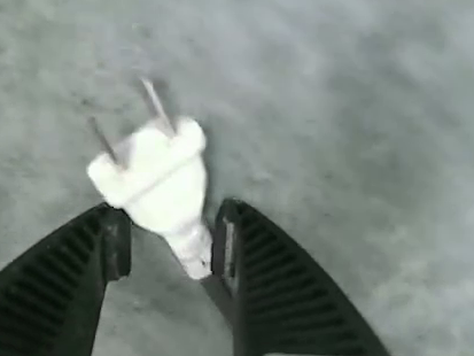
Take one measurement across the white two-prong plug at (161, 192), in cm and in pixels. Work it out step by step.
Actual size ≈ 2.4 cm
Edge pixels: (135, 223), (205, 144)
Apparent size = √((205 − 135)² + (223 − 144)²) = 106 px
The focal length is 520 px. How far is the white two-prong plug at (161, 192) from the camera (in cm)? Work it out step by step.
Distance = focal length × actual size / apparent size = 520 × 2.4 / 106 = 11.8 cm
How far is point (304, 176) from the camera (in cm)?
12.3
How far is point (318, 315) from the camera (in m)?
0.09
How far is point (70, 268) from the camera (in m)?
0.10
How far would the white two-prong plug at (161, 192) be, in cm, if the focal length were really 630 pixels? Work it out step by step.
Distance = focal length × actual size / apparent size = 630 × 2.4 / 106 = 14.3 cm
